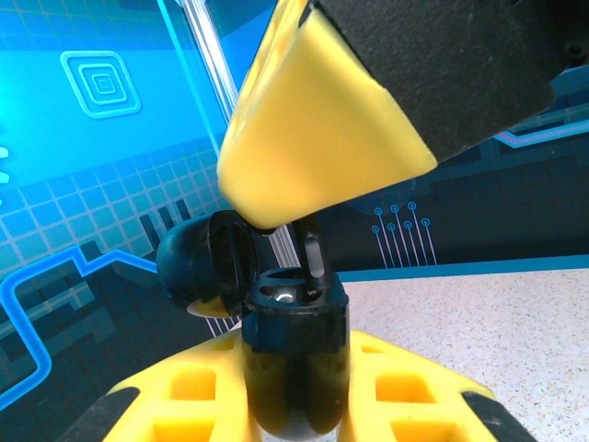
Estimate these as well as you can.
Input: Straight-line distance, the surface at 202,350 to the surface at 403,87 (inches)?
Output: 2.5 in.
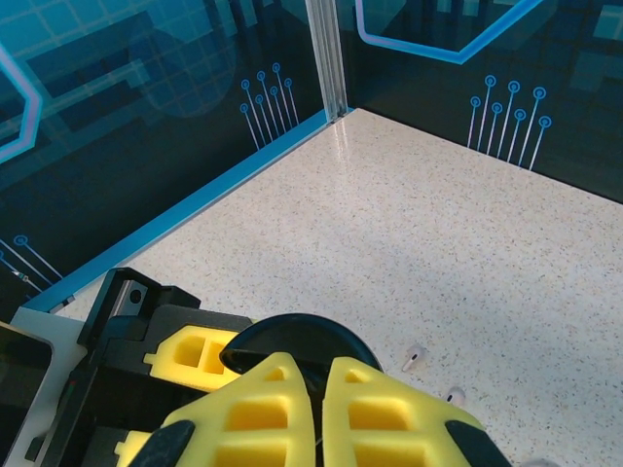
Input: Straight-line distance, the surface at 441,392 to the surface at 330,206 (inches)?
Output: 13.0 in.
